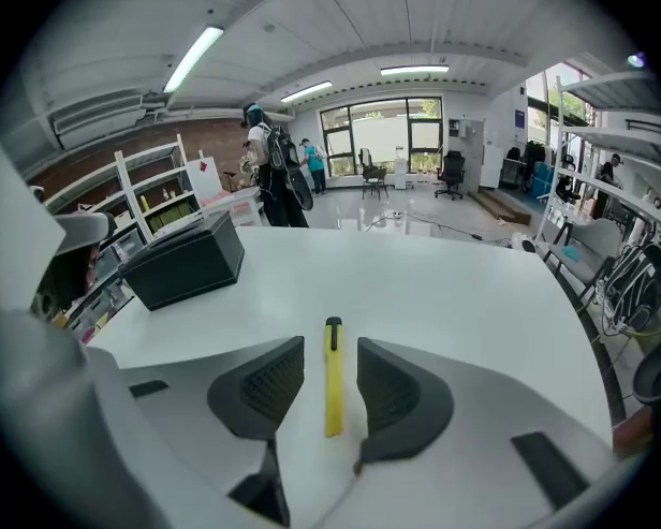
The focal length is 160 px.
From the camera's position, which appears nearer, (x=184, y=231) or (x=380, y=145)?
(x=184, y=231)

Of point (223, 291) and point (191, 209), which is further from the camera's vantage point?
point (191, 209)

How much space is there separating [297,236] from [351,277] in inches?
7.35

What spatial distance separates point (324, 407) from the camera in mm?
102

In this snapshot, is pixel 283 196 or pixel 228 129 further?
pixel 228 129

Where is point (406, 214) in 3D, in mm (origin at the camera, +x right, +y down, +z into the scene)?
(1264, -843, 2499)

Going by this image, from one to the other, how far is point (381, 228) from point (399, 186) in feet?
8.731

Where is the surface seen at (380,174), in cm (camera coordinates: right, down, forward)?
(106.6, -193.2, 312.6)

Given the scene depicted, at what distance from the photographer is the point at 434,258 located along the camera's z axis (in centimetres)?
22.8

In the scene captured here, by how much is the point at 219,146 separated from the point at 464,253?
4545mm

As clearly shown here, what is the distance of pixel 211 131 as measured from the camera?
97.05 inches

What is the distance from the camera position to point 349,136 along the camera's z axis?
408.1 cm

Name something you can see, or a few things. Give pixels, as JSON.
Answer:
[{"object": "utility knife", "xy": [332, 381]}]

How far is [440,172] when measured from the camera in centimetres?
344.8

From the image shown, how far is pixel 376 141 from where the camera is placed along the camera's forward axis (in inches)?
152.19

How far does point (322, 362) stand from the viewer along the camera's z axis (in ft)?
0.439

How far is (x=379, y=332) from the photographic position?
0.493 ft

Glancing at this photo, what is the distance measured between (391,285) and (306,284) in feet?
0.370
